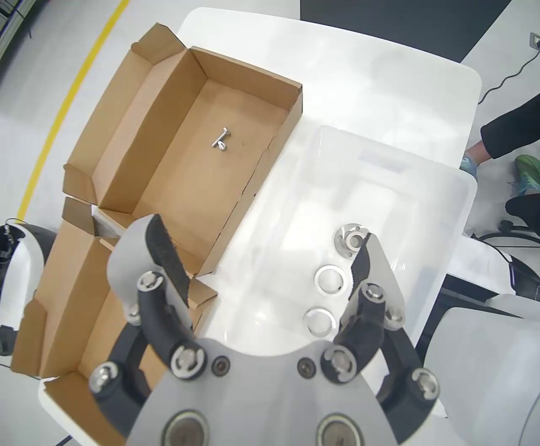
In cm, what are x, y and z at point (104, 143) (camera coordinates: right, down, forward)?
(-36.9, -19.1, 44.8)

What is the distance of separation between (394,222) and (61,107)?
2184 mm

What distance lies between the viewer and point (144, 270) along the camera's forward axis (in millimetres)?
80

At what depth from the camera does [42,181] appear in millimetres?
1332

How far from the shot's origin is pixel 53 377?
0.345m

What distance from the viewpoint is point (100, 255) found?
0.342 m

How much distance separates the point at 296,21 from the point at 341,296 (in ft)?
1.646

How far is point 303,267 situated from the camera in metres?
0.324

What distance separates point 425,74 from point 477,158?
83.5 centimetres

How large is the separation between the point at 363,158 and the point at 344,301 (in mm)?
214

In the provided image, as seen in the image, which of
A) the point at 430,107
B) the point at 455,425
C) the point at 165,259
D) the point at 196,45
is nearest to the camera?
the point at 165,259

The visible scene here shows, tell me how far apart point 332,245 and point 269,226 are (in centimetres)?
10.5

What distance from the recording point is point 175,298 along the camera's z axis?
81mm

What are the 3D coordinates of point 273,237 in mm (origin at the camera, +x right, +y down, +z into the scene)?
(17, 20, 337)

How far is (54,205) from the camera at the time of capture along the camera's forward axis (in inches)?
51.16

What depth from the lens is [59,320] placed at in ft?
1.070

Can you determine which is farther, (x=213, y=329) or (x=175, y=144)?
(x=175, y=144)

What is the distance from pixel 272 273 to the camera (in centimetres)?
33.2

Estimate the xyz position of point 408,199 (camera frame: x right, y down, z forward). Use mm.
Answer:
(224, -41, 304)

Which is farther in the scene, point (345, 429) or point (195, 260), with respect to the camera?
point (195, 260)

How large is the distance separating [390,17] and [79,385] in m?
1.511

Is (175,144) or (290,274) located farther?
(175,144)

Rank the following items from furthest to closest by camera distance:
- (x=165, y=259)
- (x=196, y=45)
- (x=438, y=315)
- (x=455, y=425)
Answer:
(x=196, y=45)
(x=438, y=315)
(x=455, y=425)
(x=165, y=259)
